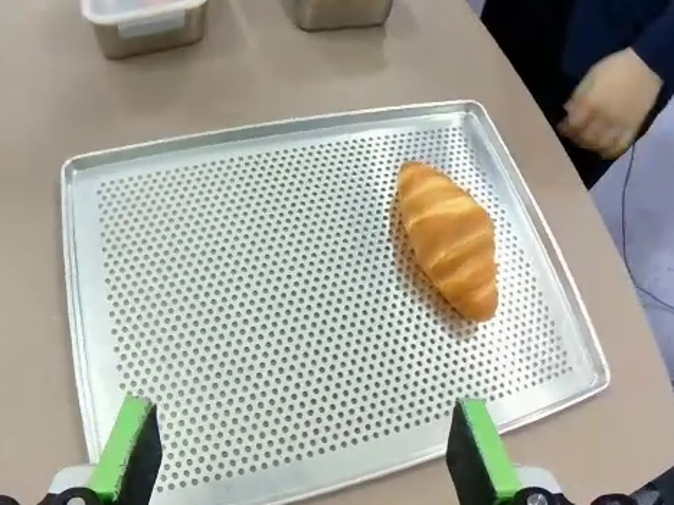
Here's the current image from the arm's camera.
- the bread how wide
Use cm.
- 6.8 cm
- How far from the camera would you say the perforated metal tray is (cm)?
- 38.1 cm
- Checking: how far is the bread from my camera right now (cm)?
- 38.2 cm
